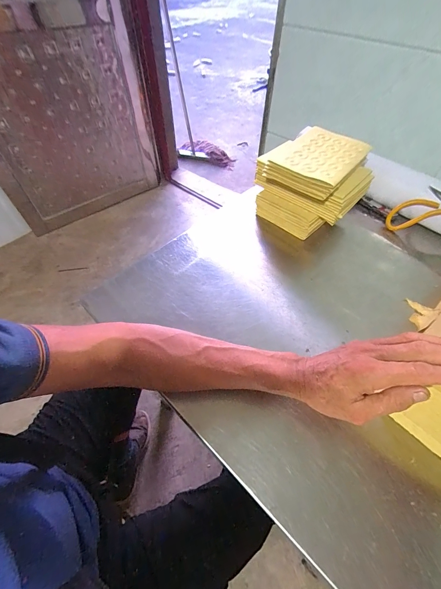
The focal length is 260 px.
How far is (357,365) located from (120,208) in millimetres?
1664

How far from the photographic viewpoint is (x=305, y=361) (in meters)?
0.319

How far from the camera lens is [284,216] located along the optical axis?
1.707 ft

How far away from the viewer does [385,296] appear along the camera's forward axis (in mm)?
445

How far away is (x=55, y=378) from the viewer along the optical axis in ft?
0.867

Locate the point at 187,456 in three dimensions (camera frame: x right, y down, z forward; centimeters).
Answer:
(-10.9, 52.6, 85.1)

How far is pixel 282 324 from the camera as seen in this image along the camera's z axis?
0.410 metres

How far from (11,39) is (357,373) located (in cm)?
157.4

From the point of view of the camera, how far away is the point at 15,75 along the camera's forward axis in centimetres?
106.1

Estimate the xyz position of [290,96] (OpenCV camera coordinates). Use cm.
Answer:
(25.8, -72.7, 96.1)

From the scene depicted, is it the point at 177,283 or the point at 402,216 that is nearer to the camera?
the point at 177,283

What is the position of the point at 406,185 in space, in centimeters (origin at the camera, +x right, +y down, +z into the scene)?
(40.9, -24.1, 57.6)

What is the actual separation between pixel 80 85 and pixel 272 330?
56.61 inches

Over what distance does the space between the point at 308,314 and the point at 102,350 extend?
30.5 cm

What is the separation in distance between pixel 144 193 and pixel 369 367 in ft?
5.593

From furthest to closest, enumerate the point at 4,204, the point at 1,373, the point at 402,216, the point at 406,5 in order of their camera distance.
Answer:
the point at 4,204
the point at 406,5
the point at 402,216
the point at 1,373

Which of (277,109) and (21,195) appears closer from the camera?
(277,109)

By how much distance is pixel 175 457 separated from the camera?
0.851m

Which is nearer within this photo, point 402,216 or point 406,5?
point 402,216

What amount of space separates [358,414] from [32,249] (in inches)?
68.42

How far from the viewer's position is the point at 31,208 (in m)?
1.401

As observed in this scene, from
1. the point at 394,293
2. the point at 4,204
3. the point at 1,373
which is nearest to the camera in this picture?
the point at 1,373

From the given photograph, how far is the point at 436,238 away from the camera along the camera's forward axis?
0.540 m
